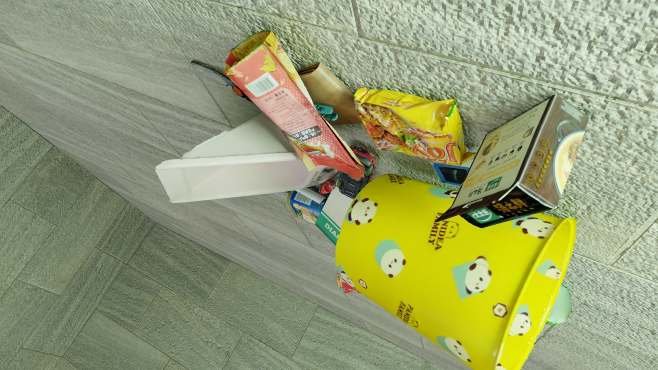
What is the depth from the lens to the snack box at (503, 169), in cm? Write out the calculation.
Edges: (559, 95), (482, 227)
Real size parallel to the image plane: about 14.8 cm
Apparent size = sqrt((559 - 482)^2 + (227 - 95)^2) = 153 px
Focal length: about 470 px
Depth = focal length * real size / apparent size = 470 * 14.8 / 153 = 45.5 cm
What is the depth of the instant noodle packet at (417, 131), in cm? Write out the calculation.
Edges: (358, 115), (463, 132)
Real size parallel to the image plane: about 12.4 cm
Apparent size = sqrt((463 - 358)^2 + (132 - 115)^2) = 106 px
Depth = focal length * real size / apparent size = 470 * 12.4 / 106 = 55.0 cm
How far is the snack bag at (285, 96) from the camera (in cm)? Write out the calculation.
Edges: (258, 32), (357, 179)
Real size parallel to the image plane: about 22.4 cm
Apparent size = sqrt((357 - 258)^2 + (179 - 32)^2) = 177 px
Depth = focal length * real size / apparent size = 470 * 22.4 / 177 = 59.5 cm
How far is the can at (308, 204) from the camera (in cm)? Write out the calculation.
Edges: (287, 196), (322, 209)
Real size parallel to the image plane: about 7.9 cm
Apparent size = sqrt((322 - 287)^2 + (209 - 196)^2) = 37 px
Depth = focal length * real size / apparent size = 470 * 7.9 / 37 = 100.4 cm
